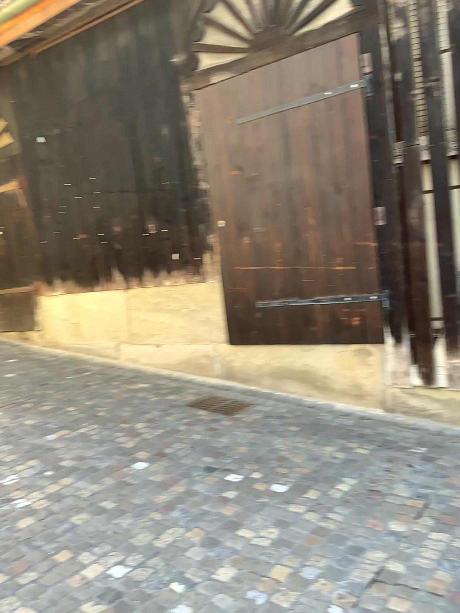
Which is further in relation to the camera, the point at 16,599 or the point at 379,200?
the point at 379,200

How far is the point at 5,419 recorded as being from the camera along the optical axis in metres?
4.65

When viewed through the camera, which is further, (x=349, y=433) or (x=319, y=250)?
(x=319, y=250)

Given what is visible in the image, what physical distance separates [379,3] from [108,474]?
374 centimetres

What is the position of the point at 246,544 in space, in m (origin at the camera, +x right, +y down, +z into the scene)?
(0.08, 1.16, 2.88)

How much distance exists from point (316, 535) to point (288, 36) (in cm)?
374

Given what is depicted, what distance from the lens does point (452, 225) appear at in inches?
165

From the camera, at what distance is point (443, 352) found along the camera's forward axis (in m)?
4.35

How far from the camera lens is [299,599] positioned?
8.07ft

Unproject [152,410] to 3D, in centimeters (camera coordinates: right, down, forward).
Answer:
(-63, 86, 482)

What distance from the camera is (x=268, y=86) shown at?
4879mm

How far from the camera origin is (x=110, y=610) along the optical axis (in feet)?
7.84

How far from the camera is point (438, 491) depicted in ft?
11.0

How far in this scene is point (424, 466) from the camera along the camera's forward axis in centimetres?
369

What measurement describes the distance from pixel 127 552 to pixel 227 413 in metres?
2.03

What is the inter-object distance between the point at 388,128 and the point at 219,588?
10.9ft

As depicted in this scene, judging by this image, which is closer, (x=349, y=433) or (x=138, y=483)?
(x=138, y=483)

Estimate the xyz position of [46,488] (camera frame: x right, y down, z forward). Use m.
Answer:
(-1.08, 1.08, 3.47)

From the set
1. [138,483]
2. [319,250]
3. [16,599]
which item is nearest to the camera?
[16,599]

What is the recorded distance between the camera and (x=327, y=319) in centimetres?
485

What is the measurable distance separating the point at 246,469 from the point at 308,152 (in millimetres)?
2527

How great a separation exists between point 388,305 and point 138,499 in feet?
7.78

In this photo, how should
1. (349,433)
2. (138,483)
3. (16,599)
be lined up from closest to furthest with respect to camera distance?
(16,599)
(138,483)
(349,433)
